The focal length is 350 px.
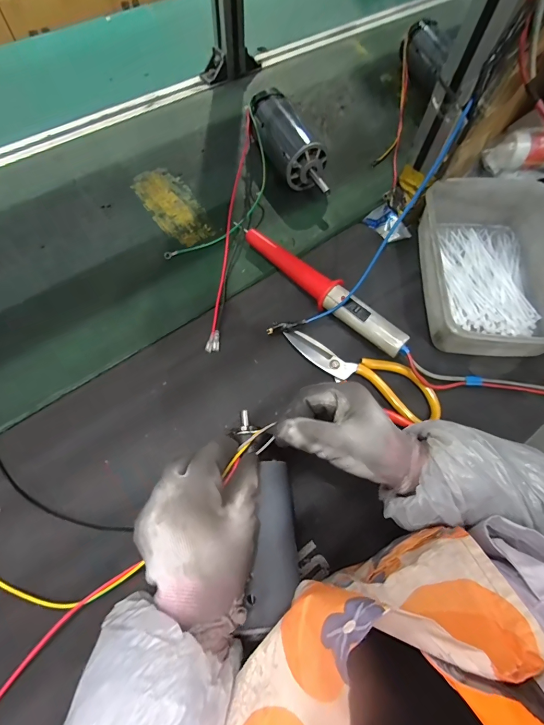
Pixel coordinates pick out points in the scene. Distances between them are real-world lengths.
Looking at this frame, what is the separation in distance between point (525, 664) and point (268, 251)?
16.81 inches

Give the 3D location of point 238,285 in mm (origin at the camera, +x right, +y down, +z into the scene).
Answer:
(-42, -98, 445)

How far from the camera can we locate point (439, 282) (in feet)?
1.292

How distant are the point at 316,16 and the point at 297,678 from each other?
3.729ft

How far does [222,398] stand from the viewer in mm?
397

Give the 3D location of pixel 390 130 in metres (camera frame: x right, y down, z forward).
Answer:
(0.201, -0.395, 0.596)

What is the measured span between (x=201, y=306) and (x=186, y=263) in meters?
0.075

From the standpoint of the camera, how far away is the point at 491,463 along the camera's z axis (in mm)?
253

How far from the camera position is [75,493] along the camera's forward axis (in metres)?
0.340

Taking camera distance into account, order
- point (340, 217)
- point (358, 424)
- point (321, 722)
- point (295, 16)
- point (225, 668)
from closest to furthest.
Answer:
point (321, 722) → point (225, 668) → point (358, 424) → point (340, 217) → point (295, 16)

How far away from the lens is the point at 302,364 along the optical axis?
406 millimetres

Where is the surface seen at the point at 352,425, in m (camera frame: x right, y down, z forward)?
(0.062, 0.049, 0.271)

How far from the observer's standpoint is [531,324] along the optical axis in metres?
0.427

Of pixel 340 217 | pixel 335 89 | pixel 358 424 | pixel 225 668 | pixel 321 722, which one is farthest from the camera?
pixel 335 89

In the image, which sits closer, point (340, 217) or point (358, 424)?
point (358, 424)

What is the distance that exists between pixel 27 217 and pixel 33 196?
43 mm

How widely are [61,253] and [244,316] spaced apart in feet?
0.863

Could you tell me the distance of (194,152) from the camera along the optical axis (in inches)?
22.16

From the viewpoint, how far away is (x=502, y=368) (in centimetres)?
41.5

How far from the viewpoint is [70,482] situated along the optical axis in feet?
1.120

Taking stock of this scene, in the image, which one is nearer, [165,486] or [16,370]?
[165,486]

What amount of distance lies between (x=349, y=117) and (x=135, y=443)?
0.636 m

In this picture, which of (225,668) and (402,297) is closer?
(225,668)
